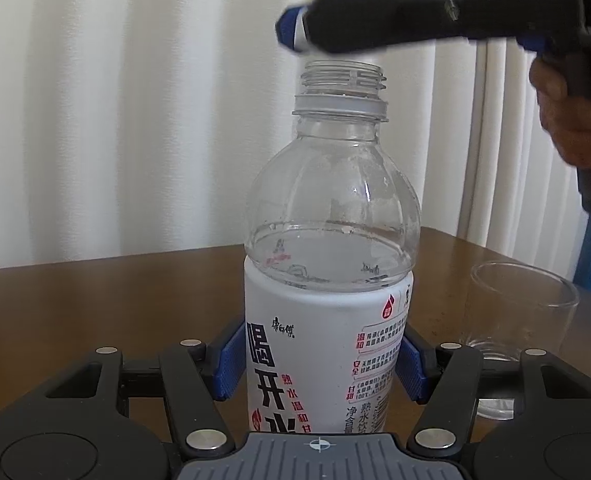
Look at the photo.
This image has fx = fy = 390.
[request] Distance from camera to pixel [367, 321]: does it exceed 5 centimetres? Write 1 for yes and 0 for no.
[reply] 1
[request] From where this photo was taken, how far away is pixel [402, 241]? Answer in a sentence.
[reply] The camera is 11.6 centimetres from pixel [402, 241].
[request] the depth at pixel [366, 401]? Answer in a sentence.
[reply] Its depth is about 12.3 centimetres.
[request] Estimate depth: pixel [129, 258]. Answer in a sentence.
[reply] It's roughly 42.8 centimetres from the lens.
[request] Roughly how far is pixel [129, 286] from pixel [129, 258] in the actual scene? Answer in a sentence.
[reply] That's roughly 7.8 centimetres.
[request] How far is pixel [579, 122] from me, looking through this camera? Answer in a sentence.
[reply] That's 14.5 centimetres.
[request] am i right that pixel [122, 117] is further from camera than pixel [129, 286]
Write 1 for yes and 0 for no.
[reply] 1
